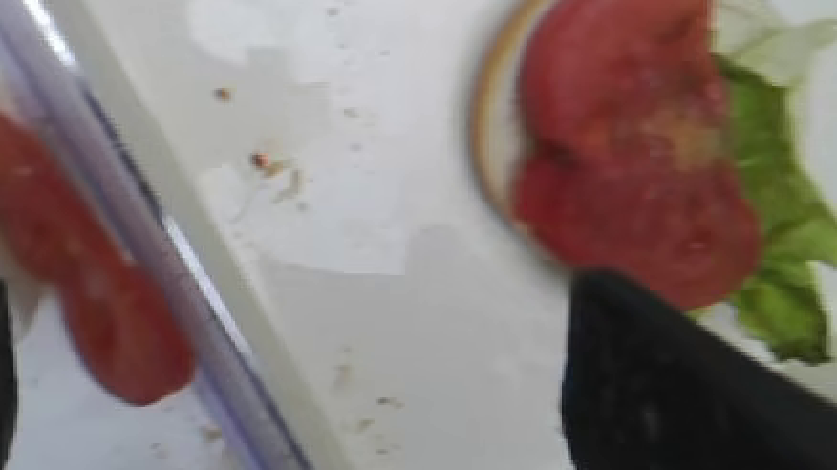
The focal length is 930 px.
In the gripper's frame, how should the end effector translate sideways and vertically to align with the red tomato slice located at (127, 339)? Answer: Left 37 mm / down 56 mm
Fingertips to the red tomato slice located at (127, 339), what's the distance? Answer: About 106 mm
